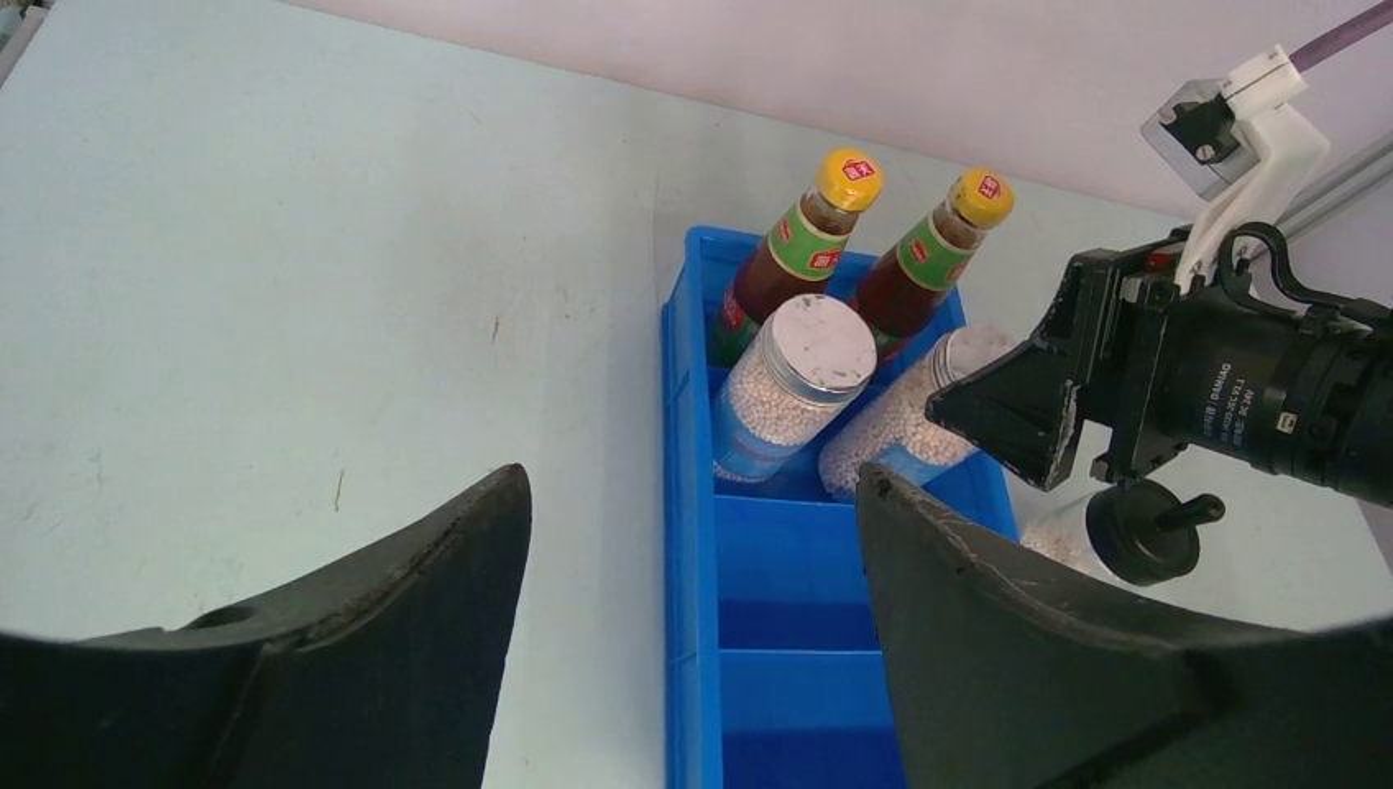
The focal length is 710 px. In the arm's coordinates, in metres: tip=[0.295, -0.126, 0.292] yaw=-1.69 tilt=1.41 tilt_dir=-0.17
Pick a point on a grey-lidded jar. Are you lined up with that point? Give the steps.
Grey-lidded jar: pixel (805, 365)
Spot straight below the gripper: (541, 675)
Error right in the image ≈ 0.093 m
Error up in the image ≈ 0.121 m
Image right, in the arm's axes = (cos(yaw), sin(yaw)) = (cos(-1.69), sin(-1.69)) = (-0.119, -0.993)
Image up, in the arm's axes = (-sin(yaw), cos(yaw)) = (0.993, -0.119)
Move = error right × image right + error up × image up = 0.093 × (-0.119, -0.993) + 0.121 × (0.993, -0.119) = (0.109, -0.107) m
Goal = tip + move = (0.295, -0.126) + (0.109, -0.107) = (0.404, -0.233) m
Distance to move = √(0.109² + (-0.107)²) = 0.153 m
Lined up (within 0.02 m)? 0.153 ≥ 0.02, so no
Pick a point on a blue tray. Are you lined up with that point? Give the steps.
Blue tray: pixel (781, 724)
Spot straight below the gripper: (541, 675)
Error right in the image ≈ 0.138 m
Error up in the image ≈ -0.022 m
Image right, in the arm's axes = (cos(yaw), sin(yaw)) = (cos(-1.69), sin(-1.69)) = (-0.119, -0.993)
Image up, in the arm's axes = (-sin(yaw), cos(yaw)) = (0.993, -0.119)
Move = error right × image right + error up × image up = 0.138 × (-0.119, -0.993) + (-0.022) × (0.993, -0.119) = (-0.038, -0.134) m
Goal = tip + move = (0.295, -0.126) + (-0.038, -0.134) = (0.257, -0.260) m
Distance to move = √((-0.038)² + (-0.134)²) = 0.139 m
Lined up (within 0.02 m)? 0.139 ≥ 0.02, so no
